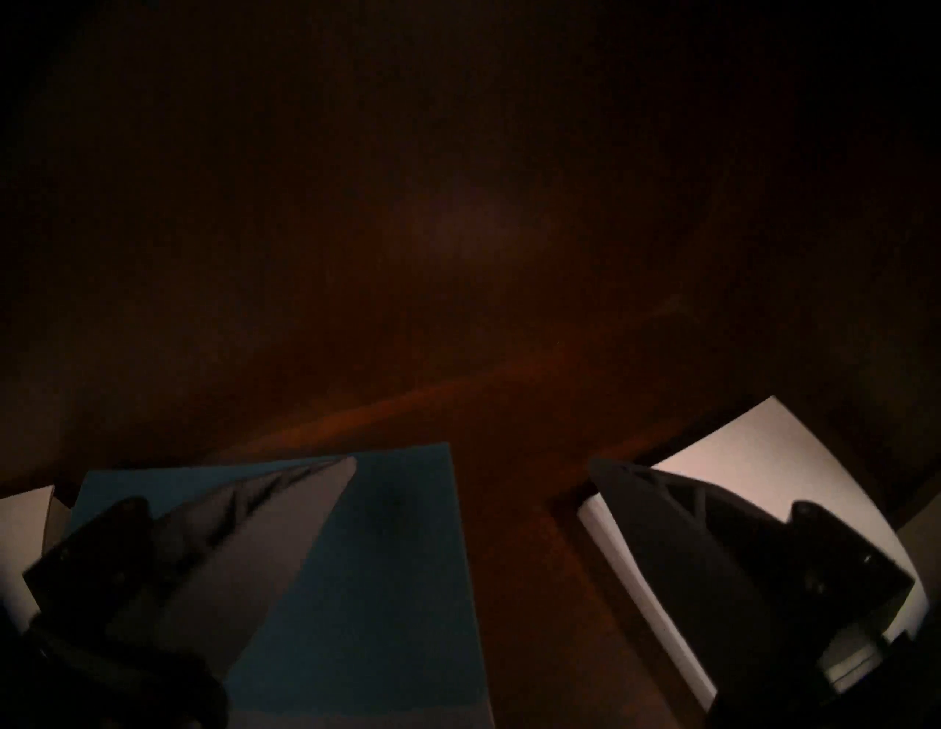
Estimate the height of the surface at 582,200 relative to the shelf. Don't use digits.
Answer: Thirteen centimetres
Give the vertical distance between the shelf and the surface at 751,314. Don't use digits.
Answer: Four centimetres
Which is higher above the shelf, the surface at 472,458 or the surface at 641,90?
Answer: The surface at 641,90
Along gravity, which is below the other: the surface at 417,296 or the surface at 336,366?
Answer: The surface at 336,366
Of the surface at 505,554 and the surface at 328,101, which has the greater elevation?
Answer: The surface at 328,101
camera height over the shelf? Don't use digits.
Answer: Twenty-one centimetres
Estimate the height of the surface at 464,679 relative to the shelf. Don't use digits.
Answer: Three centimetres
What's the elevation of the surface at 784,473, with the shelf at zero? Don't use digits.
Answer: Two centimetres
